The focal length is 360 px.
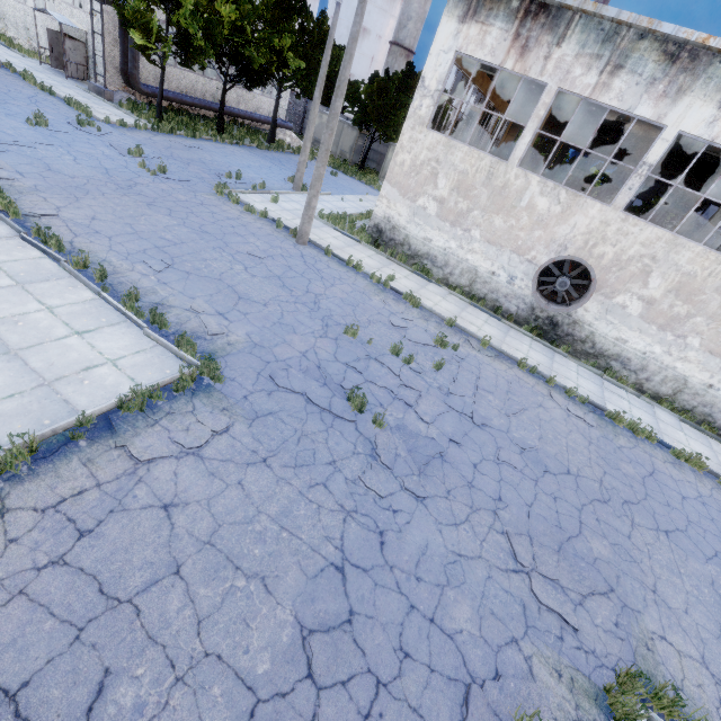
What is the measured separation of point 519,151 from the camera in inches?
543

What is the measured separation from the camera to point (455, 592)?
18.1 ft

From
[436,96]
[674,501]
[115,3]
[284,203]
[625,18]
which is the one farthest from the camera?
[115,3]

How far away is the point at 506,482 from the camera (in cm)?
781

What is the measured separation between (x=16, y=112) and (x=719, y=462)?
30854mm

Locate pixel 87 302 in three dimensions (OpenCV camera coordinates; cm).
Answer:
(-591, -125, 780)

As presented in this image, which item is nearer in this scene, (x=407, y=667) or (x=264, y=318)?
(x=407, y=667)

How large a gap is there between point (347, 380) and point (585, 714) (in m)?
6.63

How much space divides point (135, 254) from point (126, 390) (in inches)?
214

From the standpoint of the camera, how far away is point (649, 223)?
12.8 metres

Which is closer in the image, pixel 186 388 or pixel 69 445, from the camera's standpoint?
pixel 69 445

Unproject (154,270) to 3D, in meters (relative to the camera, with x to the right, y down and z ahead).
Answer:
(-5.50, -2.40, 9.65)

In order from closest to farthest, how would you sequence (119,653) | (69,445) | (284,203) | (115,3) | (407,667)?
(119,653)
(407,667)
(69,445)
(284,203)
(115,3)

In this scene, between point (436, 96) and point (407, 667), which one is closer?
point (407, 667)

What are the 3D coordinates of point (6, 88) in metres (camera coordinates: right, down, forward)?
(-17.66, -13.56, 17.97)

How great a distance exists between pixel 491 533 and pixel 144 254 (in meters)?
11.1

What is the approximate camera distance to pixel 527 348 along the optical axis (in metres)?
14.3

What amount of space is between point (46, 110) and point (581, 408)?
26.7 meters

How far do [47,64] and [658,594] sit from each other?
139 feet

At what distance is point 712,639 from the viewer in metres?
6.43

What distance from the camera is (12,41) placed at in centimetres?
2652

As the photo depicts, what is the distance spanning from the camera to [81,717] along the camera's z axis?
3.36 meters

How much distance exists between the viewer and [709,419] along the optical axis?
13898 millimetres
